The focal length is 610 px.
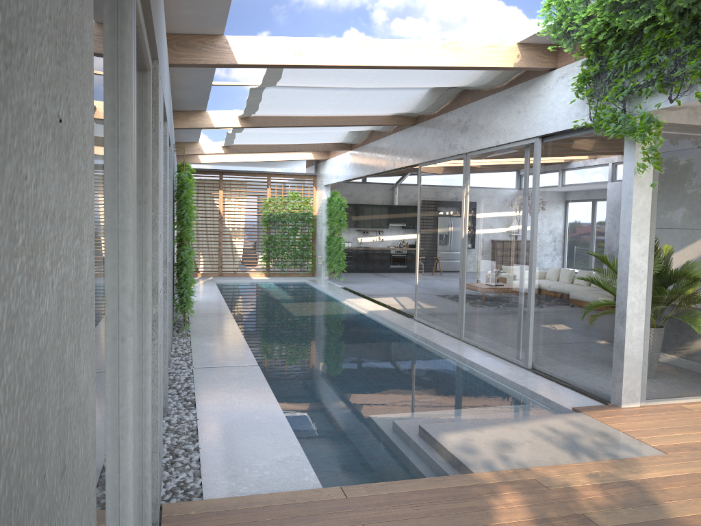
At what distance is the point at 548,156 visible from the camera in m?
6.98

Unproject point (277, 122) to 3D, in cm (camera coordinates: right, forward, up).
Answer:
(-121, 1009, 233)

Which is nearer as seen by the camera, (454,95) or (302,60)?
(302,60)

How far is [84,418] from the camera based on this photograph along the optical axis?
74 cm

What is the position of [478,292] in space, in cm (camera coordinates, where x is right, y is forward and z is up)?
(178, 843, -40)

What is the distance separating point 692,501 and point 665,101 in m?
3.23

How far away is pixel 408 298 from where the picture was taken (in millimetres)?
13789

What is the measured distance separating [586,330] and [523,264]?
1.28 metres

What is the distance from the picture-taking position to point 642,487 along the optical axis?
393cm

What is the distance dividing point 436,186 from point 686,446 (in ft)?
19.4

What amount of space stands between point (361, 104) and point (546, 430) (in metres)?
5.81

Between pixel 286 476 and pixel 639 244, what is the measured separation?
3.81 m

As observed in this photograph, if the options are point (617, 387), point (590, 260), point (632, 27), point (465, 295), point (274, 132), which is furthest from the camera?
point (274, 132)

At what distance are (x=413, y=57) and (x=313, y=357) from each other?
387 cm

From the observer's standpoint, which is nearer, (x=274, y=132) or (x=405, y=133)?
(x=405, y=133)

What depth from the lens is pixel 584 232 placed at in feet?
20.9

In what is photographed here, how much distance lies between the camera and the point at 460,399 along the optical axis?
241 inches

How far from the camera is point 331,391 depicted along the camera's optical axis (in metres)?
6.32

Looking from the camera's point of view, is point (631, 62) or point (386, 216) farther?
point (386, 216)

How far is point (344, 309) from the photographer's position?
40.2 feet

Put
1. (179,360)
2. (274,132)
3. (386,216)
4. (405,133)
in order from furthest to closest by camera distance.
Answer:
1. (386,216)
2. (274,132)
3. (405,133)
4. (179,360)

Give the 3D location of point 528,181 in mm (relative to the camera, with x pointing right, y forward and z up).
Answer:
(2123, 7226, 974)

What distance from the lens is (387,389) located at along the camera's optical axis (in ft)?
21.2
